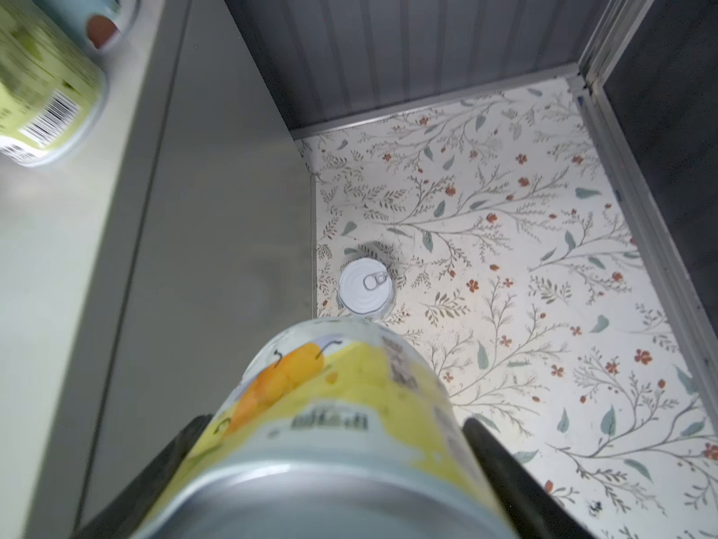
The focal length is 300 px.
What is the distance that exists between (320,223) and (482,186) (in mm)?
271

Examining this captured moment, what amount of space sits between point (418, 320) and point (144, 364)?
1.162ft

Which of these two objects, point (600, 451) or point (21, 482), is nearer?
point (21, 482)

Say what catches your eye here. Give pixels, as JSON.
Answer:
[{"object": "yellow can", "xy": [341, 382]}]

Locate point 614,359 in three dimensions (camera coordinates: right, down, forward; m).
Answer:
(0.306, 0.101, 0.392)

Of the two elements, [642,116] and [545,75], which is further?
[545,75]

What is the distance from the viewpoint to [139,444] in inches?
5.68

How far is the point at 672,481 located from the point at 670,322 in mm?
162

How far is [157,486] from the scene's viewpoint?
63 millimetres

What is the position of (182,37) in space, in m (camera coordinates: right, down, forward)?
(-0.130, -0.161, 0.210)

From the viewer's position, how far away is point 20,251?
0.473 ft

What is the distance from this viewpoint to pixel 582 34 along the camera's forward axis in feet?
1.693

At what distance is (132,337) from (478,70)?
0.640 metres

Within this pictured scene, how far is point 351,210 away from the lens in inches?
20.63

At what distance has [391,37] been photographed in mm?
487

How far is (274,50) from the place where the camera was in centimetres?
48.2

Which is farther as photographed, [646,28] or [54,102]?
[646,28]

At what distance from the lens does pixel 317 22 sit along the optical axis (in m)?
0.453
